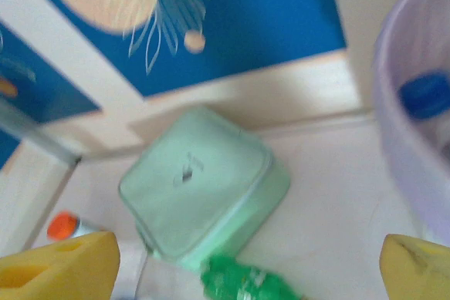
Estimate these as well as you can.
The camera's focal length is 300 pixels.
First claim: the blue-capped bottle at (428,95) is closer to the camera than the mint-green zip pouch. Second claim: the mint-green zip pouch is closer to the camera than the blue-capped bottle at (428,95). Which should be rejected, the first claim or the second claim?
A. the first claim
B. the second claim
B

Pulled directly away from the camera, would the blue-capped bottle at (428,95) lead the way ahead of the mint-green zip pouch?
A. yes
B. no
B

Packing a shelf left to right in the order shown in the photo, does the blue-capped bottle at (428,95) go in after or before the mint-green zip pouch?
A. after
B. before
A

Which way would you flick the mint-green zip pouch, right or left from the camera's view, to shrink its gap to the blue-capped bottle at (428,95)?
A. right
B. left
A

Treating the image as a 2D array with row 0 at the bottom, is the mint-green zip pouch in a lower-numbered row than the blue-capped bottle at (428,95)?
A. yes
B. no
A

